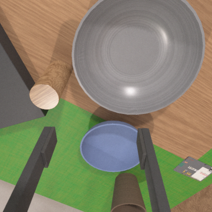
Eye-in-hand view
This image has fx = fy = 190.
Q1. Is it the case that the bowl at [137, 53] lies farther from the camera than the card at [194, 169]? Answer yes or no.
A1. No

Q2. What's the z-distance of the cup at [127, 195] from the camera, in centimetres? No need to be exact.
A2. 41

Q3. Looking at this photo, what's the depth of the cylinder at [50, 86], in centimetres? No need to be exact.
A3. 25

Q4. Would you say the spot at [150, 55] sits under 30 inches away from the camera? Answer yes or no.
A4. Yes

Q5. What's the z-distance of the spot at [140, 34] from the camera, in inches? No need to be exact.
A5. 11

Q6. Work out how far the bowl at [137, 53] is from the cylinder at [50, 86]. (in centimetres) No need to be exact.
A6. 15

